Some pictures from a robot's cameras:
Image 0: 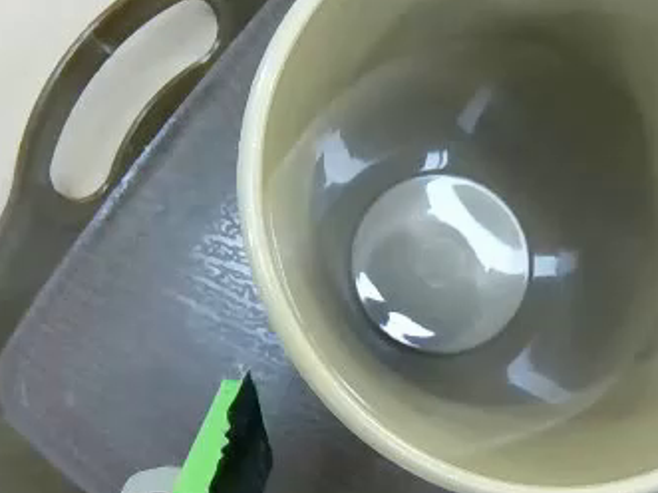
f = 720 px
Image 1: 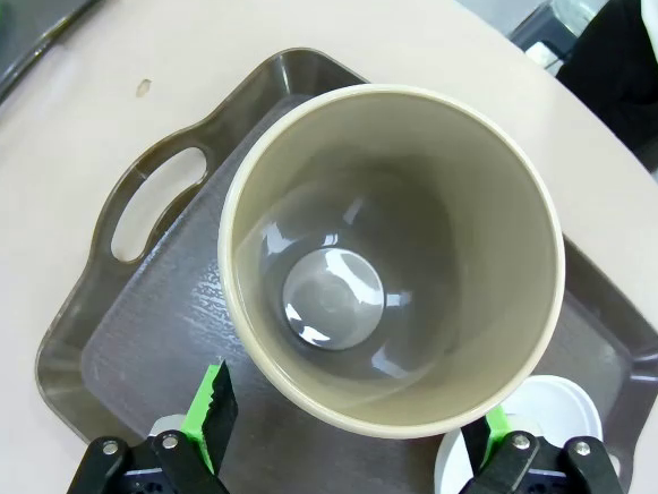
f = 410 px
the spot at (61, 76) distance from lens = 10.3 in.
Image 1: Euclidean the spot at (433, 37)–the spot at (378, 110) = 10.1 in.
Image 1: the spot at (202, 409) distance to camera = 4.3 in.
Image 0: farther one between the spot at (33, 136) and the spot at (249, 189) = The spot at (33, 136).
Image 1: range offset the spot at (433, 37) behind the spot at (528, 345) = 8.3 in.
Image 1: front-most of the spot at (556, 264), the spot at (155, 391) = The spot at (556, 264).
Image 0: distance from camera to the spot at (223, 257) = 9.9 in.
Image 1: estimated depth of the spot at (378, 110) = 3.8 in.
